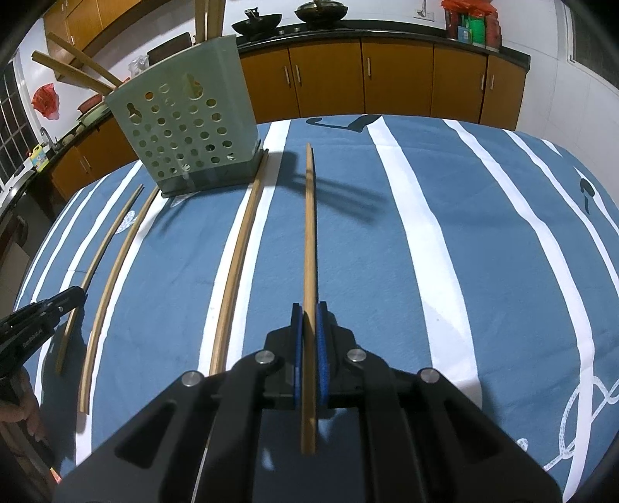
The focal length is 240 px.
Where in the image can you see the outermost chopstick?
[94, 261]

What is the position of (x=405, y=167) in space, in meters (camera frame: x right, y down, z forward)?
(0.095, -0.082, 0.208)

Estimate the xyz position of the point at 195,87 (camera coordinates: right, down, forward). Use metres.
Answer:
(-0.089, -0.132, 0.140)

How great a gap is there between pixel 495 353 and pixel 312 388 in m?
0.11

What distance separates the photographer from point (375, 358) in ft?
0.24

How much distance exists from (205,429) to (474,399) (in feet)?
0.41

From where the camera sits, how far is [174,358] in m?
0.12

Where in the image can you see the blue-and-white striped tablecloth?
(445, 240)

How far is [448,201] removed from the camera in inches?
6.83

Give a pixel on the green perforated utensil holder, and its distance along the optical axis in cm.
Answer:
[186, 128], 17.1 cm

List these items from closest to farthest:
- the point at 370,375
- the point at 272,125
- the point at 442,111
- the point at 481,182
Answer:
the point at 370,375
the point at 481,182
the point at 272,125
the point at 442,111

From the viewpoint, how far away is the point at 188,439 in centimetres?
4.0

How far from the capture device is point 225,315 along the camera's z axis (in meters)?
0.14

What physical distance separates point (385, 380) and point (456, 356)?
0.07 meters

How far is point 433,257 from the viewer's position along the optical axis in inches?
5.61

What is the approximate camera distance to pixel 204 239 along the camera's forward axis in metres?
0.18

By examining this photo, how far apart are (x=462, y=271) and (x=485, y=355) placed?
2.27 inches

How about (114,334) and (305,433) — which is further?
(114,334)

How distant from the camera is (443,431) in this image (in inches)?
1.53

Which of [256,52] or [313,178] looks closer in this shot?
[313,178]
